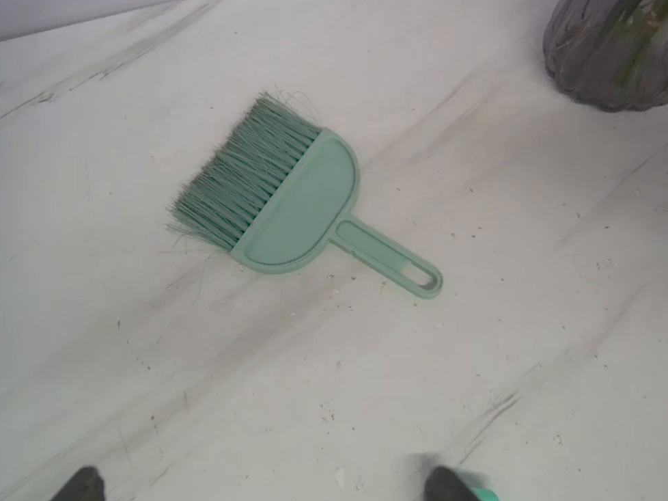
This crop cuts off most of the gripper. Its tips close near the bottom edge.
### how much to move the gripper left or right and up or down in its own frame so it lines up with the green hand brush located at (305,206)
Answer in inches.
Move 1.0 inches right and 1.9 inches down.

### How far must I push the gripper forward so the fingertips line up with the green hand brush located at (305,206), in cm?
25.0 centimetres or so.

